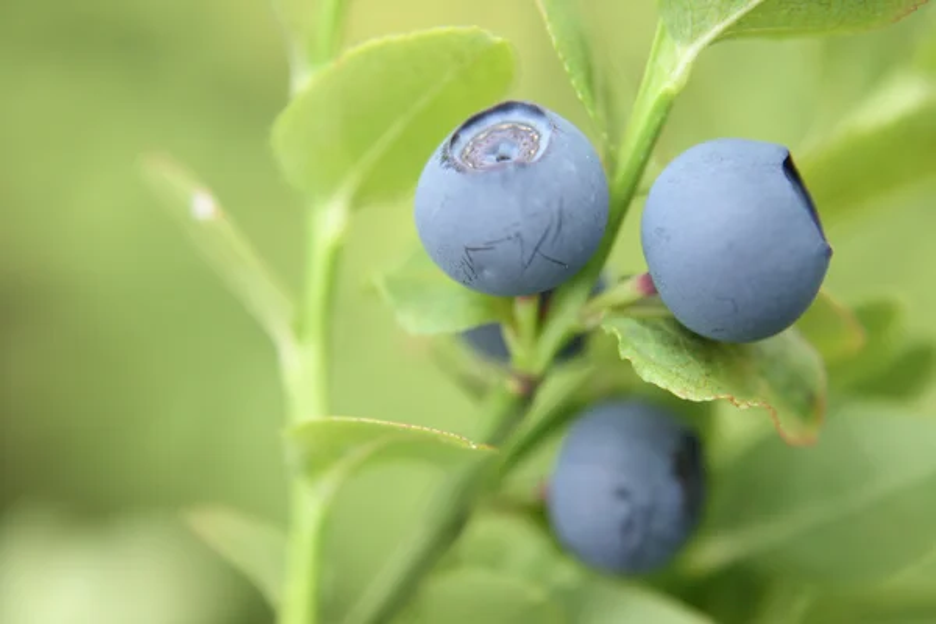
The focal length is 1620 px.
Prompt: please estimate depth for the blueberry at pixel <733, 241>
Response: That's 0.061 meters.

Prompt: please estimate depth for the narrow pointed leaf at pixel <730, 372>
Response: That's 0.067 meters.

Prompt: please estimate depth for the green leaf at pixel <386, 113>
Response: That's 0.072 meters.

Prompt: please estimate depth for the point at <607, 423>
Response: That's 0.080 meters.

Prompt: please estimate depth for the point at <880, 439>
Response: That's 0.083 meters.

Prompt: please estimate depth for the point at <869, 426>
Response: That's 0.084 meters.

